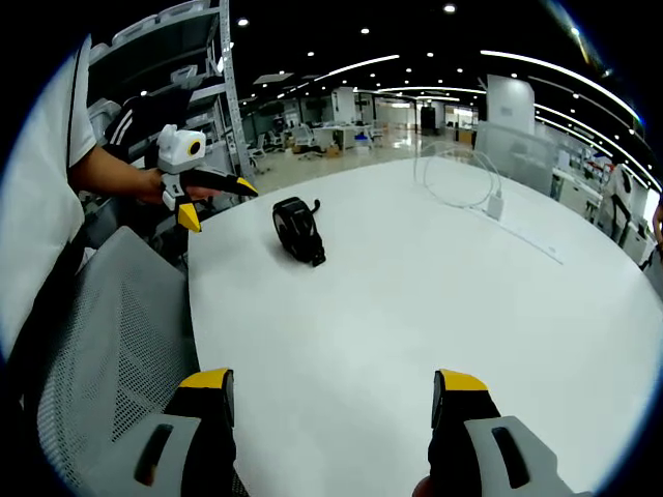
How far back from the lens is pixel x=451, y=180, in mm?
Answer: 589 mm
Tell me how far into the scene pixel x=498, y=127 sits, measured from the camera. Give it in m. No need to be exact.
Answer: 0.73 m
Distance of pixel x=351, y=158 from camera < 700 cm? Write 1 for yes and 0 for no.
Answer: 1
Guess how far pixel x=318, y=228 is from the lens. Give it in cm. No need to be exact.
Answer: 41 cm
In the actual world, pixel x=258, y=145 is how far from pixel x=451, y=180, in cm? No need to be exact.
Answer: 534 cm
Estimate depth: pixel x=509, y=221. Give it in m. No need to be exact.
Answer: 0.38 m
